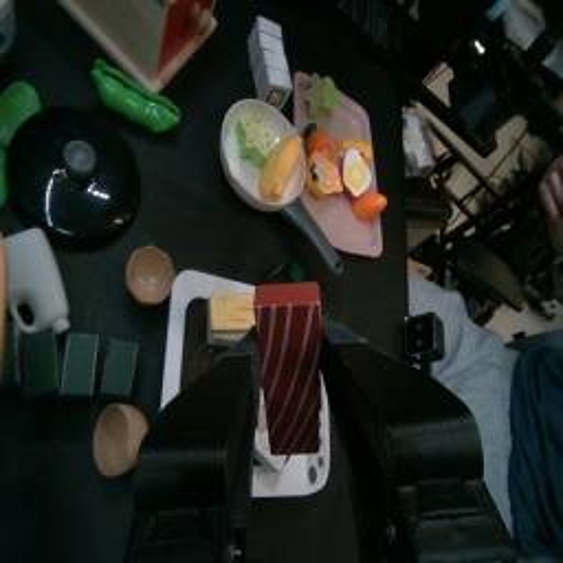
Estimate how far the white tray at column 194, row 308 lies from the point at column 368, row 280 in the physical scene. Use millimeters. 250
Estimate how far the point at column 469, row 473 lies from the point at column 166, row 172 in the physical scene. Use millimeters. 355
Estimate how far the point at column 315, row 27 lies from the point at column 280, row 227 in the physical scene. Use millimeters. 303
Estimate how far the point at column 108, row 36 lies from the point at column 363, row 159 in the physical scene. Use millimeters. 346
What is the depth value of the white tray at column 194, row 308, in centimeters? 32.1
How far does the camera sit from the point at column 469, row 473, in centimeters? 7.2
